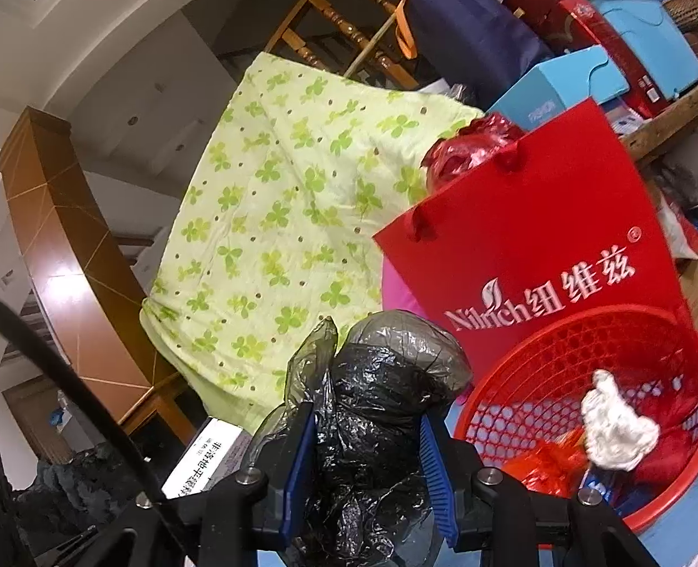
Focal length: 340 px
Pixel <188, 428> lies at roughly 1.148 m from the camera.
The camera's distance to pixel <143, 202> is greater than its distance to pixel <583, 332> by 2.852 m.
Pixel <140, 305> and pixel <214, 200> sit about 0.616 m from each other.
Comparing pixel <104, 328> with pixel <566, 366>, the nearer to the camera is pixel <566, 366>.
The image puts pixel <214, 200> at a depth of 1.316 m.
Pixel <583, 332> and pixel <104, 328> sit about 1.508 m from each other.
Between pixel <188, 428> and pixel <143, 202>, the distance is 2.948 m.
